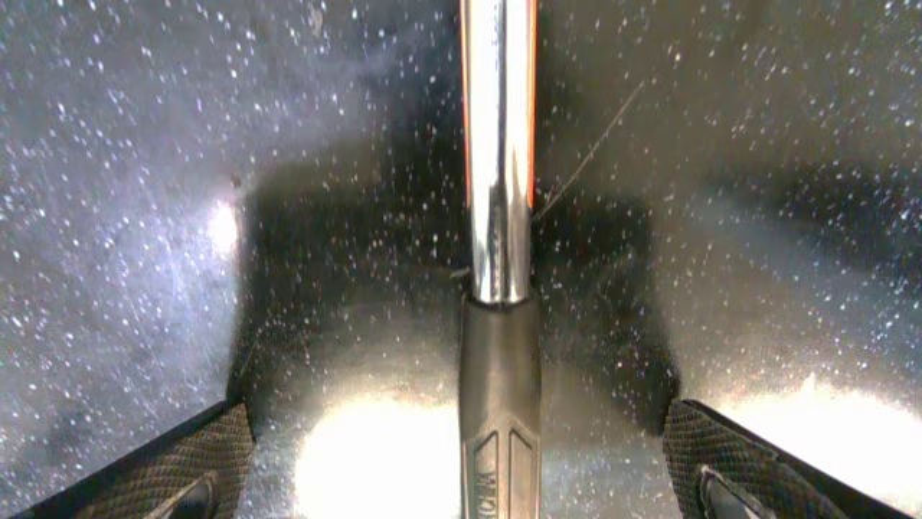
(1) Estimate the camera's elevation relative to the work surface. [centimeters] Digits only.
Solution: 8.6
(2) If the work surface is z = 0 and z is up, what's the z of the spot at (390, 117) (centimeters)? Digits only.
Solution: 0.0
